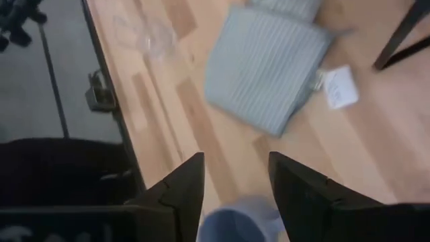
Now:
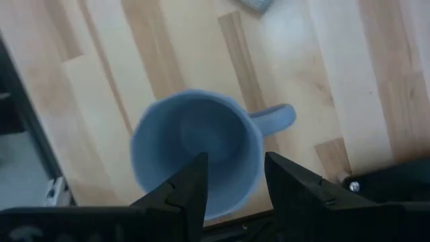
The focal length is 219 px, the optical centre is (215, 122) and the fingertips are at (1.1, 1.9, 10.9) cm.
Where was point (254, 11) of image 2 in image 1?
[274, 135]
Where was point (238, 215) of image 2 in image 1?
out of view
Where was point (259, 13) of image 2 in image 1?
[277, 136]
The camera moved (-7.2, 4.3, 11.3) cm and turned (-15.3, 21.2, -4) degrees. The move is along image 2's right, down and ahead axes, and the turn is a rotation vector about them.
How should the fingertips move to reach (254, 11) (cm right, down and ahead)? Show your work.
Match in image 1: (274, 135)
Lens distortion: small
Without the rotation = (274, 135) rotated by (15.3, -21.2, 4) degrees = (192, 77)
Shift in y = 77 - 11 = 66 px
Pixels from centre = 77 - 122 = -45 px
Depth = (focal length · move down - pixels from centre · move ahead) / shift = (219 · 4.3 - (-45) · 11.3) / 66 = (941.7 - (-508.5)) / 66 = 1450.2 / 66 = 22.0 cm
Right of the camera ≈ 3.9 cm
Down from the camera ≈ -11.3 cm
From the fingertips = (right, down, depth) - fingertips = (3.9, -11.3, 22.0) - (1.1, 1.9, 10.9) = (2.8, -13.2, 11.1) cm
Would closing now pinch that exact spot? no
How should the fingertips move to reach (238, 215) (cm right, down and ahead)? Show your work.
Match in image 1: out of view, so can't triangulate
Depth by eye ≈ 25.0 cm
Right of the camera = (x - centre x) · depth / focal length = (238 - 215) · 25.0 / 219 = 2.6 cm
Down from the camera = (y - centre y) · depth / focal length = (215 - 122) · 25.0 / 219 = 10.6 cm
From the fingertips = (right, down, depth) - fingertips = (2.6, 10.6, 25.0) - (1.1, 1.9, 10.9) = (1.5, 8.7, 14.1) cm
Would closing now pinch that exact spot? no
